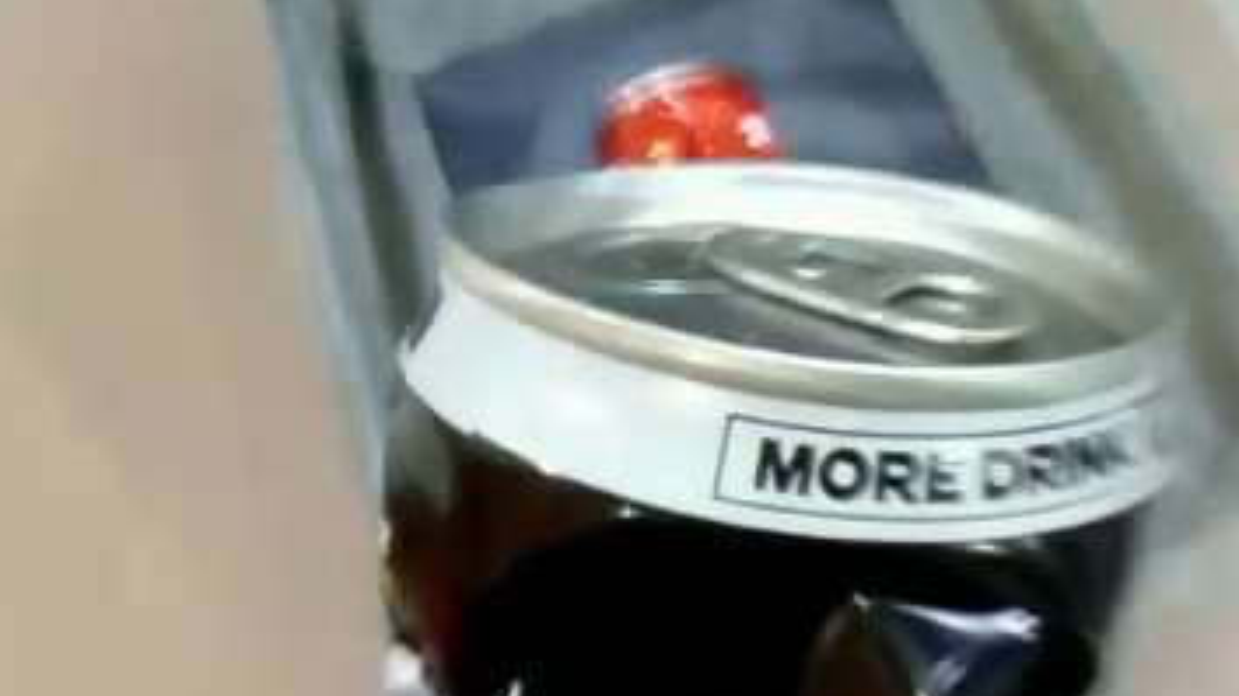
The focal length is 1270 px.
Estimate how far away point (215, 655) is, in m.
0.40
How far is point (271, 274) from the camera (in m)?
0.44
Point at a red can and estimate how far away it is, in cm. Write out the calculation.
Location: (694, 113)
Endpoints: (608, 118), (766, 111)
Size in pixels = sqrt((766 - 608)^2 + (118 - 111)^2) = 158 px
True size ≈ 4.5 cm
Distance = focal length * true size / size in pixels = 1270 * 4.5 / 158 = 36.2 cm
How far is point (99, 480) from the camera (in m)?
0.43
